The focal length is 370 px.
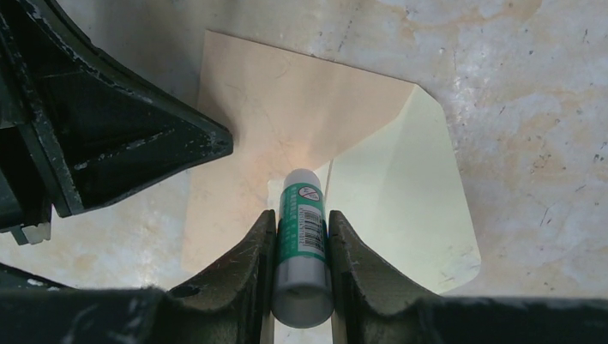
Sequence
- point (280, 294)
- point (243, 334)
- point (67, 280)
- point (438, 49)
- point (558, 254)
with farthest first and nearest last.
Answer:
1. point (67, 280)
2. point (558, 254)
3. point (438, 49)
4. point (280, 294)
5. point (243, 334)

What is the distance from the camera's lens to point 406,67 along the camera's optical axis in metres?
0.182

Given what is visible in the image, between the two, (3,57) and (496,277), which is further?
(496,277)

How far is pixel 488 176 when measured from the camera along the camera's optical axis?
0.644ft

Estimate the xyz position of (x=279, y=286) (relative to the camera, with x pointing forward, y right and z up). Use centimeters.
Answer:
(10.9, -0.7, -3.4)

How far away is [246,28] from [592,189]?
0.199 metres

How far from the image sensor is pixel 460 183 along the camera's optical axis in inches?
7.89

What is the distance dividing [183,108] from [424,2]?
0.408ft

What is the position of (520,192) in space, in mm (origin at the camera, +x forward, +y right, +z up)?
(197, 118, -11)

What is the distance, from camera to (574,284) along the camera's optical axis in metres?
0.213

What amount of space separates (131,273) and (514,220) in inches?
10.17

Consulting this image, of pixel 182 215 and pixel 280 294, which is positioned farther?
pixel 182 215

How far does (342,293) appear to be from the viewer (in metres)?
0.096

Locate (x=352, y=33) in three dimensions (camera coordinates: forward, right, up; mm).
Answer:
(181, 24, 68)

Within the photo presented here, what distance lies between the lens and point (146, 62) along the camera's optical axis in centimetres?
20.6

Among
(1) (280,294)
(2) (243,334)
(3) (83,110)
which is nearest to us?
(2) (243,334)

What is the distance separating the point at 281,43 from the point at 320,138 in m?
0.054

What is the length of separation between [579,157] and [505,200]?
41 mm

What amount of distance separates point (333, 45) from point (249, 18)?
44 millimetres

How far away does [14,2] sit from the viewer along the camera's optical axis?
120 mm

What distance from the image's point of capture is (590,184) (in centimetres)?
18.8

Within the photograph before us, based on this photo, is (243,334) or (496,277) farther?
(496,277)

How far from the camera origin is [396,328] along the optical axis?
0.044m
